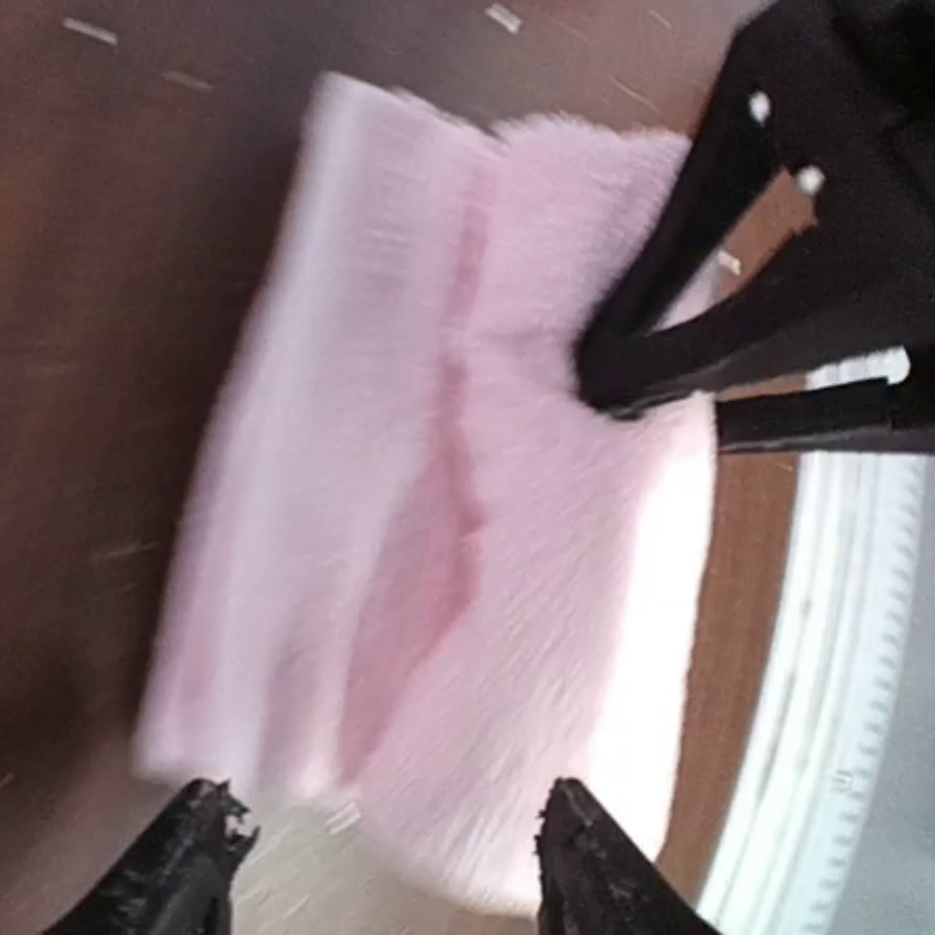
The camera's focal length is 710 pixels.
Question: remaining fingertip advance to the pink towel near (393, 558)? In cm, please. Roughly is fine.
Answer: 6 centimetres.

Question: To point the jaws dead-on at the pink towel, how much should they move horizontally and vertically in the gripper frame? In cm, please. Roughly is fine.
Answer: 0 centimetres right, 1 centimetre up.

